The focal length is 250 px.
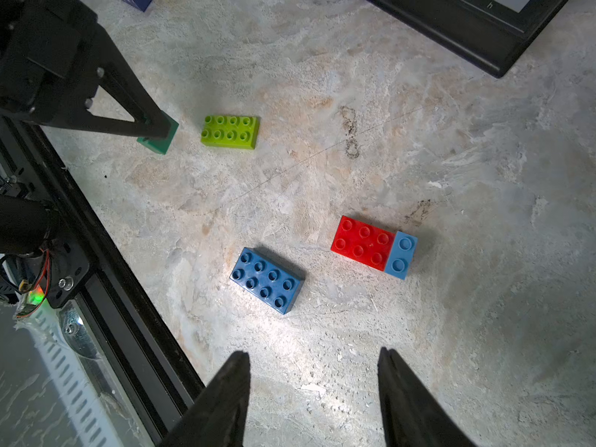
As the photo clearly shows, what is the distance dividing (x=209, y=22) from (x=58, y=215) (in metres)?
0.290

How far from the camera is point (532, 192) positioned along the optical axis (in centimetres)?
19.8

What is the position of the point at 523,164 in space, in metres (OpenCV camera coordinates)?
(0.189, -0.046, 0.202)

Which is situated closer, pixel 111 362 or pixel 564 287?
pixel 564 287

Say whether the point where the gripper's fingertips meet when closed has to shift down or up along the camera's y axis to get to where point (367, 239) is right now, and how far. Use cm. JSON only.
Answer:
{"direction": "up", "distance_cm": 3.7}

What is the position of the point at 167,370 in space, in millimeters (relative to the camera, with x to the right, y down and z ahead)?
(-132, 139, 262)

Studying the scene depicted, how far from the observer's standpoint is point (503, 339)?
0.191m

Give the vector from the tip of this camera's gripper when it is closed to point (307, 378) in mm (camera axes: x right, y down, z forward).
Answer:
(4, 79, 131)

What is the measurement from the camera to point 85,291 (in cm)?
30.9

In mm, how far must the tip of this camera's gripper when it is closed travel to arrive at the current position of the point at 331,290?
138

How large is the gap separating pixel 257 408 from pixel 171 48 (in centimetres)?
39.5

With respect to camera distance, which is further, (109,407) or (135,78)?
(109,407)

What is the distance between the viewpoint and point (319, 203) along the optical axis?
243mm

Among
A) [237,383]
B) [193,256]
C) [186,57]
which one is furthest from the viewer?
[186,57]

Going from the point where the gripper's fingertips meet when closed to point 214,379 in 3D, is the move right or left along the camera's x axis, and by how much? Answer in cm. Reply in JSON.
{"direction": "left", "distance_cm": 3.1}

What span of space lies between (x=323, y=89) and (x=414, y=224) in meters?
0.154

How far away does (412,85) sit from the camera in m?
0.234

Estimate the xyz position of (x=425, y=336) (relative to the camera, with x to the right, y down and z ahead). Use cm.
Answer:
(10.6, 8.8, 20.6)

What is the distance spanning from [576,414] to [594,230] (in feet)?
0.419

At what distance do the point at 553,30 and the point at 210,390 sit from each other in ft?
1.146

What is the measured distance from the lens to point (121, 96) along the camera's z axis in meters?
0.210

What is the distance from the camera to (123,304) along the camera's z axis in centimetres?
29.3

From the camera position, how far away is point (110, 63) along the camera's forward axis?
18.1 cm

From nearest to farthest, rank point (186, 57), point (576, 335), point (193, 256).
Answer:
point (576, 335) → point (193, 256) → point (186, 57)

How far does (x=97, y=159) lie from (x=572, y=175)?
1.626 ft

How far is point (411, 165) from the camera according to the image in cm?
22.5
